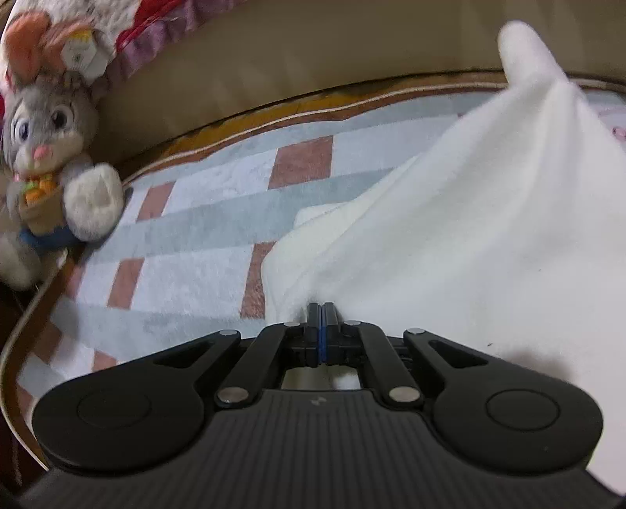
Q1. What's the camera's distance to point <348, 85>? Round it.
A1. Approximately 14 inches

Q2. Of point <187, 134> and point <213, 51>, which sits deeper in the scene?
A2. Point <187, 134>

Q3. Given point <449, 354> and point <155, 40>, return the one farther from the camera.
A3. Point <155, 40>

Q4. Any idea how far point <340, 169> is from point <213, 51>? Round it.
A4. Approximately 10 inches

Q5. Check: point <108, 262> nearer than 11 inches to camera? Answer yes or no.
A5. No

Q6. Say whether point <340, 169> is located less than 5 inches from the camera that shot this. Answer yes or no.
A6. No

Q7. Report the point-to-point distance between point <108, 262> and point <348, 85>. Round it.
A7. Approximately 17 inches

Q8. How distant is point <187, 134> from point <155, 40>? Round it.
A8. Approximately 8 inches

